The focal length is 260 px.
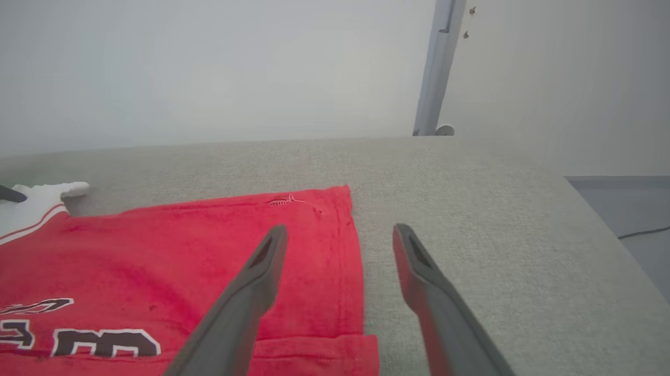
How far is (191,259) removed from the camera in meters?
0.225

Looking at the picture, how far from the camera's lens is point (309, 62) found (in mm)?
481

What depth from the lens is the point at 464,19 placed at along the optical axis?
1.445ft

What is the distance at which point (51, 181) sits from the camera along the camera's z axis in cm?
32.1

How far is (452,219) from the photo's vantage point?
0.853ft

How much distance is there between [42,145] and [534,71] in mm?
1085

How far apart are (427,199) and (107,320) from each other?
0.301 metres

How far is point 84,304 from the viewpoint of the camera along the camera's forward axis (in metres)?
0.198

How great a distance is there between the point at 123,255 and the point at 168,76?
0.395m

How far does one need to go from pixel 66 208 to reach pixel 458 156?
47.7cm

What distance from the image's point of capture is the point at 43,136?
0.545 metres

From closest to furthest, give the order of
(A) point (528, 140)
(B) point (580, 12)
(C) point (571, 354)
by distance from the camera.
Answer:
(C) point (571, 354), (B) point (580, 12), (A) point (528, 140)

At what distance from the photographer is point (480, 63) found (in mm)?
495

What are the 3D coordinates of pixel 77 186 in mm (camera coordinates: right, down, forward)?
(-296, -1, 286)

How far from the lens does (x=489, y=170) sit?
32.5 cm

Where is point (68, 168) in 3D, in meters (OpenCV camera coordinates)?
(-0.374, -0.028, 0.347)

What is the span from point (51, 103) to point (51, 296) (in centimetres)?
52.9

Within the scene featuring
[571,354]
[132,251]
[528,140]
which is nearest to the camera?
[571,354]

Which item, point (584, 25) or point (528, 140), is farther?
point (528, 140)

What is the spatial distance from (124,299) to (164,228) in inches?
2.73

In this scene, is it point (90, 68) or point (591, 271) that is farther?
point (90, 68)

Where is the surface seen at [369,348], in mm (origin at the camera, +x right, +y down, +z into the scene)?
(22, 101, 163)

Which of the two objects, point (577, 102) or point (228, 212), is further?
point (577, 102)
